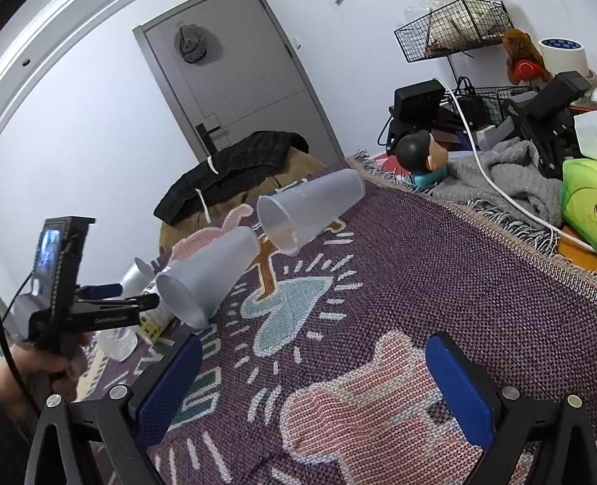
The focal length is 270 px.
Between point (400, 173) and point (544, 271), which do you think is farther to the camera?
point (400, 173)

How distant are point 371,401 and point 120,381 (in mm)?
348

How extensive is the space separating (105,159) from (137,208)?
17.24 inches

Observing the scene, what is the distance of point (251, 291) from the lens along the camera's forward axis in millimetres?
331

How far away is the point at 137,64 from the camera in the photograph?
1.26m

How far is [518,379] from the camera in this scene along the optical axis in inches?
4.08

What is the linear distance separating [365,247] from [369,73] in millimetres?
994

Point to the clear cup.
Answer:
[308,215]

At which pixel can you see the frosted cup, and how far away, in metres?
(208, 272), 0.311 metres

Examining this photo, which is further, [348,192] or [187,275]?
[348,192]

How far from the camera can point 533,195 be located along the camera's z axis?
0.18 meters

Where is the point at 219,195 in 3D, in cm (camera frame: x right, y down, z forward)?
(-23.0, -13.8, 75.1)

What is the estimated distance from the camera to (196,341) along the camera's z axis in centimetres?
10.3

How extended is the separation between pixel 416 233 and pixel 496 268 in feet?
0.34

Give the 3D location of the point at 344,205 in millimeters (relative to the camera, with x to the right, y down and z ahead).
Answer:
(65, -54, 379)

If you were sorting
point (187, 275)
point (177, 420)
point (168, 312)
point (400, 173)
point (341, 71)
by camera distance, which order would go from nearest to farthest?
point (177, 420) → point (187, 275) → point (168, 312) → point (400, 173) → point (341, 71)

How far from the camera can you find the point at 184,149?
1581 mm

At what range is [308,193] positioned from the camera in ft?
1.13

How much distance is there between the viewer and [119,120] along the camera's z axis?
1377 mm
